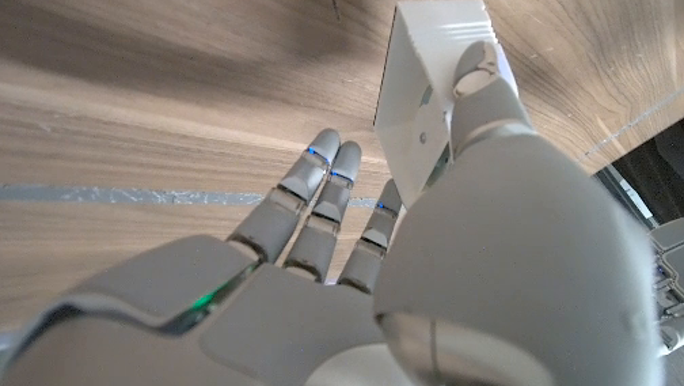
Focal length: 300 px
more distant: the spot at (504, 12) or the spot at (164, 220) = The spot at (164, 220)
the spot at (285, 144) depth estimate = 277 mm
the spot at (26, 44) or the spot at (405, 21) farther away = The spot at (26, 44)
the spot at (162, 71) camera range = 195 mm
